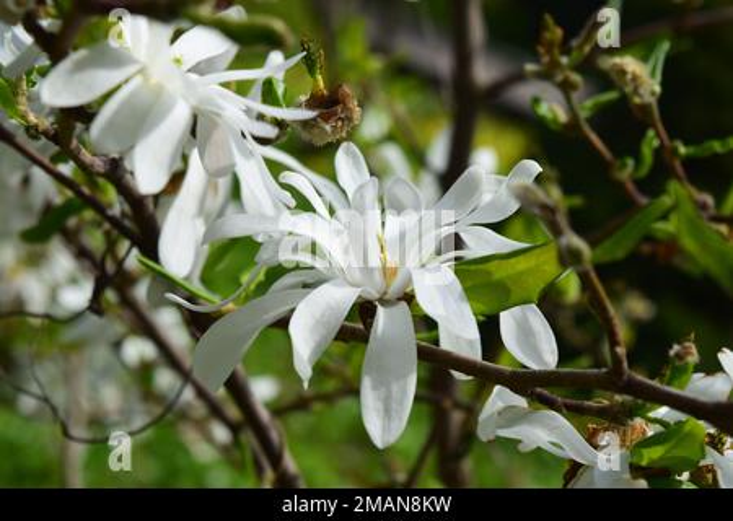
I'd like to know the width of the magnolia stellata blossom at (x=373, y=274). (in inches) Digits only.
3.5
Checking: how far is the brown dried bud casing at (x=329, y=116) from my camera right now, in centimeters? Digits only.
42.8
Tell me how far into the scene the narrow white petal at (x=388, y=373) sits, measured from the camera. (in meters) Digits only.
0.407
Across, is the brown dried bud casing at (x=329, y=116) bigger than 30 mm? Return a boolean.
False
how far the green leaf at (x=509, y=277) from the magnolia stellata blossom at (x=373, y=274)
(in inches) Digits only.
1.5
